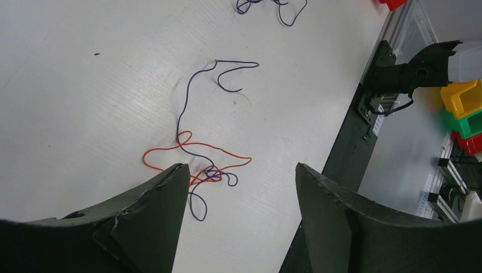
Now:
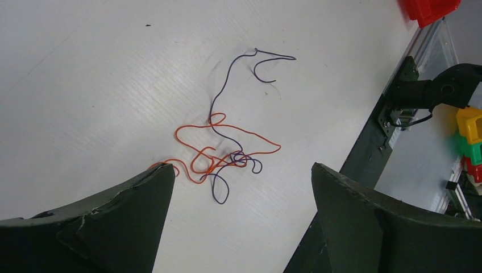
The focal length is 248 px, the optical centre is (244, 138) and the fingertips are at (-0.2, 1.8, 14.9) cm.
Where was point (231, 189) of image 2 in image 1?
[209, 205]
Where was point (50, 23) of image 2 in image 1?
out of view
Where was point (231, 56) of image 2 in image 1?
[190, 72]
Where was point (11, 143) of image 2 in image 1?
out of view
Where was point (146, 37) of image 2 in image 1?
[97, 66]
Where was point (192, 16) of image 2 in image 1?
[143, 36]
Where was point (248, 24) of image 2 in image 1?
[205, 36]
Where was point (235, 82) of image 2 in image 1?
[199, 96]
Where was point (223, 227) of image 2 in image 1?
[207, 242]
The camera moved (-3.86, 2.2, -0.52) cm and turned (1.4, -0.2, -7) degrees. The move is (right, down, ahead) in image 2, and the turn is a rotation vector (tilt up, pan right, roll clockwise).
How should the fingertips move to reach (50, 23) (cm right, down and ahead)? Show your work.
In image 1: out of view, so can't triangulate
Depth ≈ 22.2 cm
Right of the camera ≈ -17.7 cm
Down from the camera ≈ -10.5 cm
Offset = (right, down, depth) - fingertips = (-17.7, -10.5, 22.2) - (-0.2, 1.8, 14.9) = (-17.5, -12.3, 7.3) cm
Would the fingertips close on that exact spot? no
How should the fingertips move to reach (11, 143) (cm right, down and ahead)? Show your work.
In image 1: out of view, so can't triangulate
Depth ≈ 21.7 cm
Right of the camera ≈ -20.8 cm
Down from the camera ≈ 0.4 cm
Offset = (right, down, depth) - fingertips = (-20.8, 0.4, 21.7) - (-0.2, 1.8, 14.9) = (-20.6, -1.4, 6.8) cm
Would the fingertips close on that exact spot? no
